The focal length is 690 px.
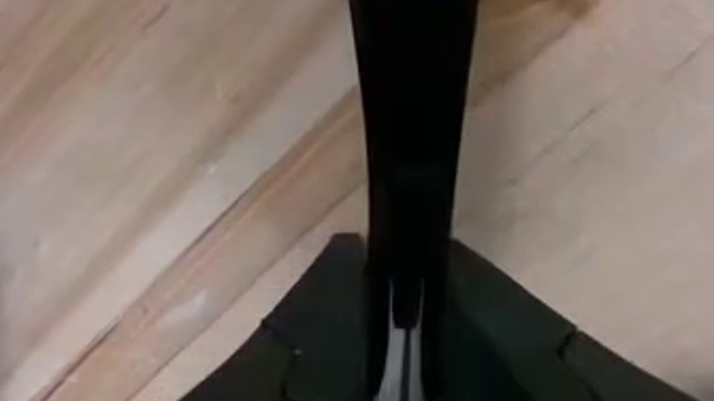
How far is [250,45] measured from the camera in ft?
0.297

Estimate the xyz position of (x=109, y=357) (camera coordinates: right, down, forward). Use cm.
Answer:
(-4.3, 2.7, 11.8)

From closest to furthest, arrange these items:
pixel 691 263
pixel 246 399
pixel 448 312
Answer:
pixel 246 399, pixel 448 312, pixel 691 263

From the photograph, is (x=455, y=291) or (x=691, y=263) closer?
(x=455, y=291)

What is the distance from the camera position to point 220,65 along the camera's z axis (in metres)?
0.092

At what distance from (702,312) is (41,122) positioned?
10.8 cm

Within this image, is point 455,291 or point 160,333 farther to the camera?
point 160,333

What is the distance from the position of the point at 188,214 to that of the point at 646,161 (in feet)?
0.224

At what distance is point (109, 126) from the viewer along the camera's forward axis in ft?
0.313

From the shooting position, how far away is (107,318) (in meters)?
0.114

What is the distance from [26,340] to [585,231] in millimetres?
93

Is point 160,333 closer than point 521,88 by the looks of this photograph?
No

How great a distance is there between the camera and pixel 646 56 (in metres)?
0.094

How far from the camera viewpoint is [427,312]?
9.3cm

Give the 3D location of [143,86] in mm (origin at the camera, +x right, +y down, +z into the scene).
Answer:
(-29, -16, 93)

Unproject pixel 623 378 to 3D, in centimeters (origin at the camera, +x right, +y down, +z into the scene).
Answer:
(2.4, 1.6, 6.5)

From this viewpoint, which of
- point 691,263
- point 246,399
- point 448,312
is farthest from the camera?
point 691,263

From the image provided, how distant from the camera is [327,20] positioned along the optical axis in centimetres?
8.9

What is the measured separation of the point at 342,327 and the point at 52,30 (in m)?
0.054

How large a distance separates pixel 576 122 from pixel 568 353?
0.040 m

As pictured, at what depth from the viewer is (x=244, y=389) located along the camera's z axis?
62 mm

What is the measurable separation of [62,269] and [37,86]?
3.1cm

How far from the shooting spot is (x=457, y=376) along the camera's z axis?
0.266ft
